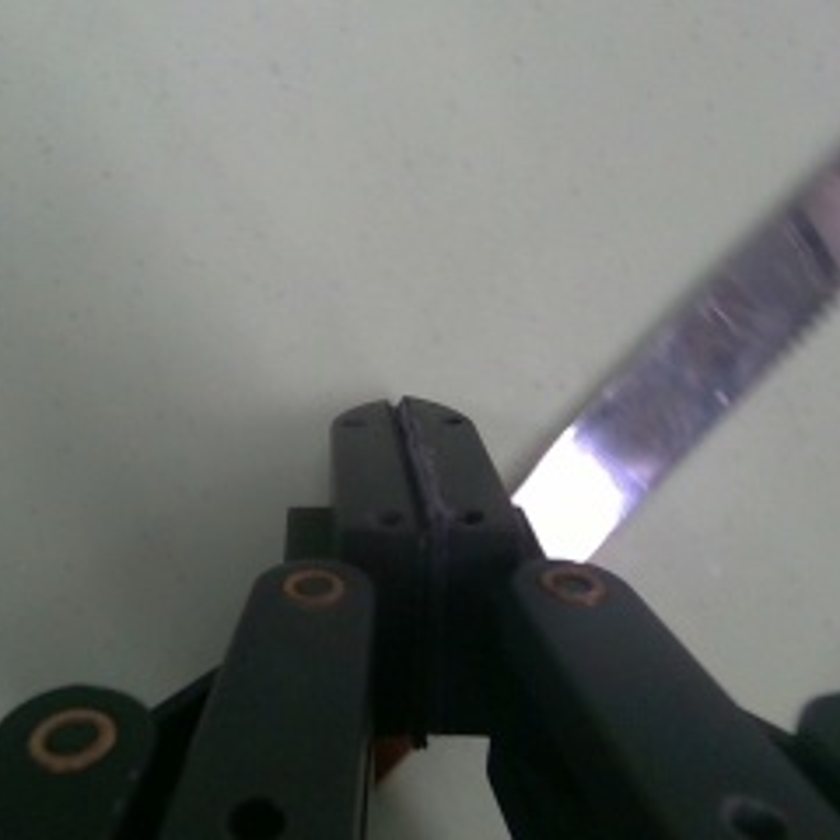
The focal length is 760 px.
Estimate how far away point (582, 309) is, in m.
0.11
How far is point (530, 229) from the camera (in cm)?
11.3
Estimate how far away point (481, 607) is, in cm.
7.6
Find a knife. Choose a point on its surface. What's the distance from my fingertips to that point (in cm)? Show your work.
Where the fingertips would meet: pixel (384, 463), depth ≈ 11.2 cm
Knife: pixel (740, 316), depth ≈ 11.2 cm
Ahead = object depth - fingertip depth = 11.2 - 11.2 = 0.0 cm
Right of the fingertips ≈ 5.3 cm
Down from the fingertips ≈ -2.2 cm
Total distance = sqrt(ahead^2 + right^2 + down^2) = sqrt(0.0^2 + 5.3^2 + (-2.2)^2) = 5.7 cm
